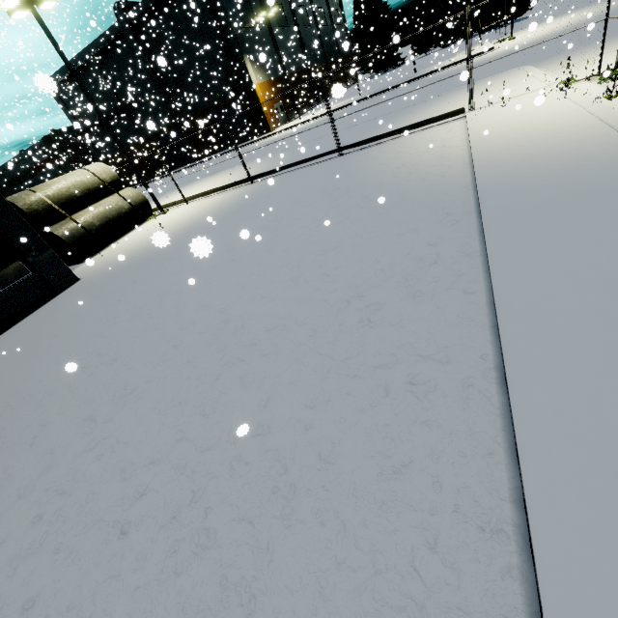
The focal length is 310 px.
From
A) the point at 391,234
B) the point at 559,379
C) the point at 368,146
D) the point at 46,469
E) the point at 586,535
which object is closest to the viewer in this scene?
the point at 586,535

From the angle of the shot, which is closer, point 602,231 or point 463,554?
point 463,554

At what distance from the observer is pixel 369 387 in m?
3.56

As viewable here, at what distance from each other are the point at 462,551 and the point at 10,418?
7.76 metres

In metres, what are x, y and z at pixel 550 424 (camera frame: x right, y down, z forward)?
(1.94, 0.93, 2.48)

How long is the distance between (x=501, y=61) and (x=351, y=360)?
2576 centimetres

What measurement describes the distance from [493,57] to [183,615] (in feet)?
106

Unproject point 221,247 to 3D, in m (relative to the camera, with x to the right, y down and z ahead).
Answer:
(-2.71, -1.90, 9.57)

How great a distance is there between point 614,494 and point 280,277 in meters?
5.55

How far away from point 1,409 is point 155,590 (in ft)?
20.2

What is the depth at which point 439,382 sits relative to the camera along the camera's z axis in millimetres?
3285

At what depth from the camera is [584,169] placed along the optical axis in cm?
539

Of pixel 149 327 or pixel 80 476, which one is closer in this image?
pixel 80 476

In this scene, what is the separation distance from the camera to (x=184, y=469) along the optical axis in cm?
356

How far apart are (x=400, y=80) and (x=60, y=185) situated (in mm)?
31524

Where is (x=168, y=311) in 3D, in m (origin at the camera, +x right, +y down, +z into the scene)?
(-3.29, 0.06, 7.23)

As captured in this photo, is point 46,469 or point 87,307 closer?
point 46,469

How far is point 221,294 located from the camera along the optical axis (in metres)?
6.94

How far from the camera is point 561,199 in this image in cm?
491

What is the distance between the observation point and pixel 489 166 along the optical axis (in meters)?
6.90

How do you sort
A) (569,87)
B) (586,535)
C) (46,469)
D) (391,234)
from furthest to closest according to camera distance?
(569,87)
(391,234)
(46,469)
(586,535)

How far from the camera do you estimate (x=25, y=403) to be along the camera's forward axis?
616 centimetres

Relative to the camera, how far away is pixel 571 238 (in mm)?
4109
